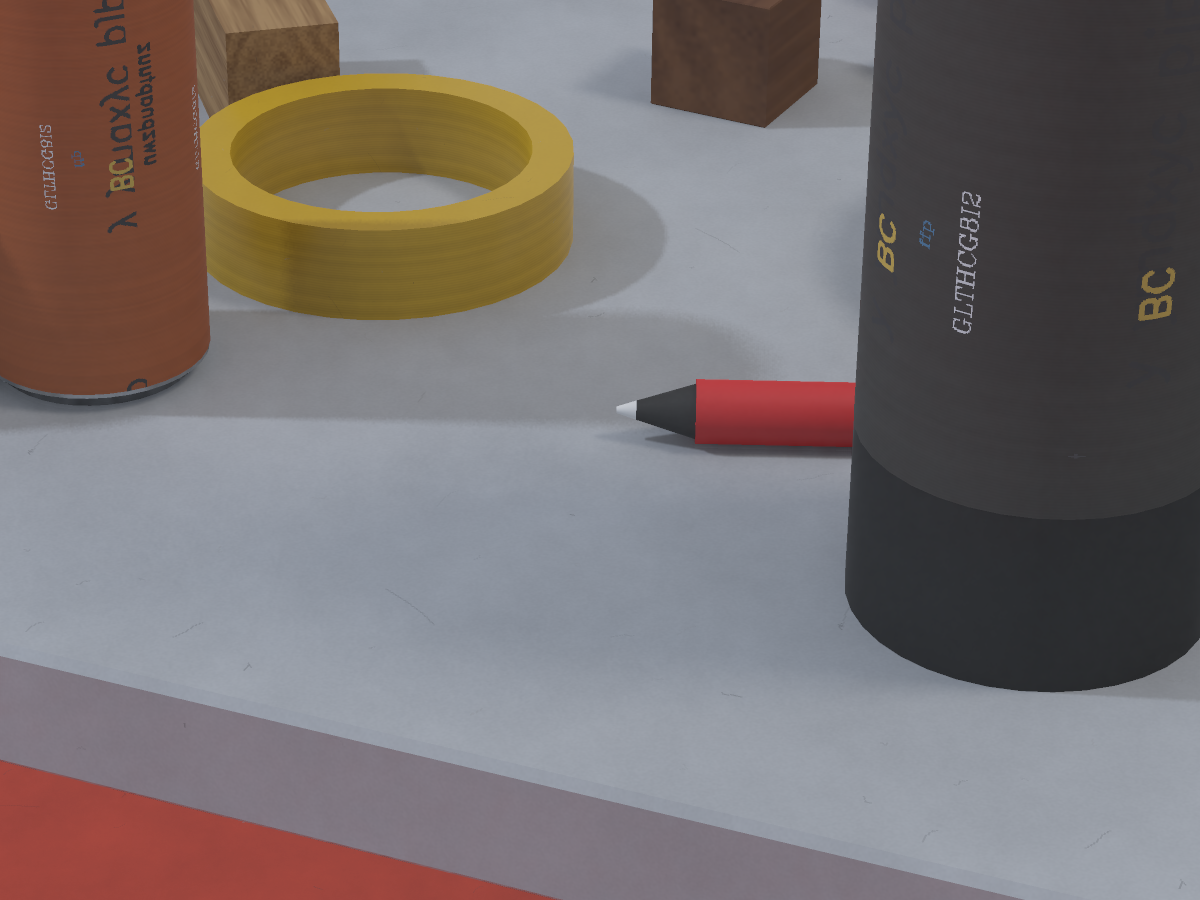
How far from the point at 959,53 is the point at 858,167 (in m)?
0.277

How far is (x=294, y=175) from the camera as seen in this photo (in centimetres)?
86.0

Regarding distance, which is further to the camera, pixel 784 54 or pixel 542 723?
pixel 784 54

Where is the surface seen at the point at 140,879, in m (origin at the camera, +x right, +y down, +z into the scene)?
(-0.264, 0.247, 1.887)

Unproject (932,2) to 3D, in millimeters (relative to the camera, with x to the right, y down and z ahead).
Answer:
(61, -82, 600)

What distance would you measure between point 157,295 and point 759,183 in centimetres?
19.1

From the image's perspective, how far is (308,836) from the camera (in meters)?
0.658

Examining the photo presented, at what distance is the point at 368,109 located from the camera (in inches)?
33.89

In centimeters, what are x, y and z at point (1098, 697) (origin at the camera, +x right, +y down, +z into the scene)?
(9.9, 4.9, 65.5)

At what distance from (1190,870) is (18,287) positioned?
0.977ft

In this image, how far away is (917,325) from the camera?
631 millimetres

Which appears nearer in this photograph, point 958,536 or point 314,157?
point 958,536

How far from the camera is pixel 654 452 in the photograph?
740mm

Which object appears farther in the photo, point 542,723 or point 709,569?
point 709,569

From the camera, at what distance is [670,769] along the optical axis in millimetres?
631

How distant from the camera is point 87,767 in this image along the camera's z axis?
672 mm

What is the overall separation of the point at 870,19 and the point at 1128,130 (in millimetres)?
379

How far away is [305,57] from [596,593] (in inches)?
9.23

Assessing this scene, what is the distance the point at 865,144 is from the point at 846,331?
4.41 inches

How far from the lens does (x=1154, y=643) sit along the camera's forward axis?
25.93 inches

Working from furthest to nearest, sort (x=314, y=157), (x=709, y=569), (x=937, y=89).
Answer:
(x=314, y=157), (x=709, y=569), (x=937, y=89)

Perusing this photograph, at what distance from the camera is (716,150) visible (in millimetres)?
885

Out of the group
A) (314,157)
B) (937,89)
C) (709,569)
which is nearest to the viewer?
(937,89)
